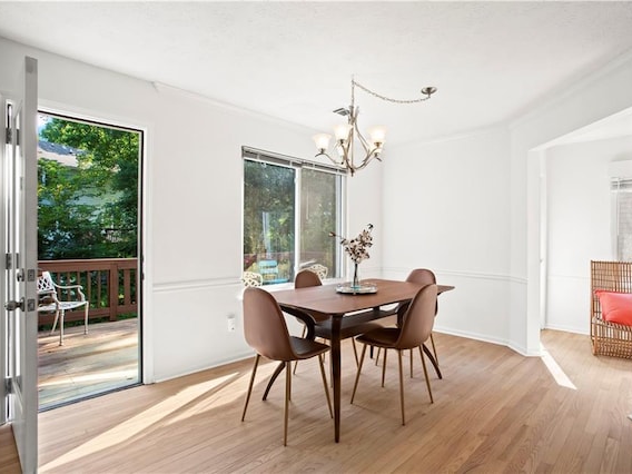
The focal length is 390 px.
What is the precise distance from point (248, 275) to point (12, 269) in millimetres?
1996

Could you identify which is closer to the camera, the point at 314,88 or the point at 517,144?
the point at 314,88

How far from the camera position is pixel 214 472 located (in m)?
1.99

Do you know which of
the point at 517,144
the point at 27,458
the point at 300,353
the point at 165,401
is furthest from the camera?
the point at 517,144

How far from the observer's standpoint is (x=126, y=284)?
583cm

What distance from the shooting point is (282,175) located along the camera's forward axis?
14.3 ft

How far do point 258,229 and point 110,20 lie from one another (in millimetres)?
2272

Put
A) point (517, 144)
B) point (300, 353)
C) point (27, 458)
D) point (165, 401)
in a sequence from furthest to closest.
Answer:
point (517, 144)
point (165, 401)
point (300, 353)
point (27, 458)

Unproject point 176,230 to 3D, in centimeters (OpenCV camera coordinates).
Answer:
(-117, -5, 331)

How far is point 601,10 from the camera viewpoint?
2.07 meters

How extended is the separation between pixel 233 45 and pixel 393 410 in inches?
104

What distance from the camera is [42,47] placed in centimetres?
260

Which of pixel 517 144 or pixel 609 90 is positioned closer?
pixel 609 90

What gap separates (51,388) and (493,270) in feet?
14.4

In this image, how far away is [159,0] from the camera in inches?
80.6

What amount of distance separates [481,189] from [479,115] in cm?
93

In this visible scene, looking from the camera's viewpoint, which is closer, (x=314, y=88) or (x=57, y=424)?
(x=57, y=424)

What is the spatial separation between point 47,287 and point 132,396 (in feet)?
8.69

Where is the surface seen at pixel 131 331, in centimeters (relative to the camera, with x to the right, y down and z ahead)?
(-241, 123, 519)

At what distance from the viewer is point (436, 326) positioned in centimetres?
493

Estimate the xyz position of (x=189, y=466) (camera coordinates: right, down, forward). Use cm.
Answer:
(-65, 119, 204)

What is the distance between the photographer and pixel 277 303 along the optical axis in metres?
2.32

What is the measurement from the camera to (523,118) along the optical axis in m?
3.89
